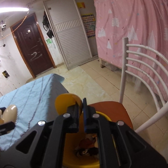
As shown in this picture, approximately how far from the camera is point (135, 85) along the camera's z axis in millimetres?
955

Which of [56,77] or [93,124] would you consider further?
[56,77]

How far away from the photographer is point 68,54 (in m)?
1.875

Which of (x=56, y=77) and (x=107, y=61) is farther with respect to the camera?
(x=107, y=61)

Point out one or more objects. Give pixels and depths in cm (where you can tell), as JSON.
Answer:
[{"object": "small yellow disc", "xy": [64, 103], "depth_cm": 9.9}, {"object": "bin", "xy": [71, 158]}]

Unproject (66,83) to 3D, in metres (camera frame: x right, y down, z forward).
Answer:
(-0.372, -0.004, 1.634)

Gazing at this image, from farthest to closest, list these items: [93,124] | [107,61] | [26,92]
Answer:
1. [107,61]
2. [26,92]
3. [93,124]

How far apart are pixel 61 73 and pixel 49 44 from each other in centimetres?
100.1

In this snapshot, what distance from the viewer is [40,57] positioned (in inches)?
84.80

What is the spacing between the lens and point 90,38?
189.0 centimetres

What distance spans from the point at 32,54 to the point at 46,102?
2.493 metres

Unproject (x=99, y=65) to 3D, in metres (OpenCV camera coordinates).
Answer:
(0.370, -0.441, 1.873)

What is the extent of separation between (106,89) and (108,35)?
2.925 feet

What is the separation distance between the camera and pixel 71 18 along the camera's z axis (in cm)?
140.0

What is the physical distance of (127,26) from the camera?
73.2cm

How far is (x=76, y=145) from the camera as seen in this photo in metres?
0.348

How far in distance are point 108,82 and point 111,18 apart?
109.0 centimetres

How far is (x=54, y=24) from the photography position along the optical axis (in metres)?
1.338
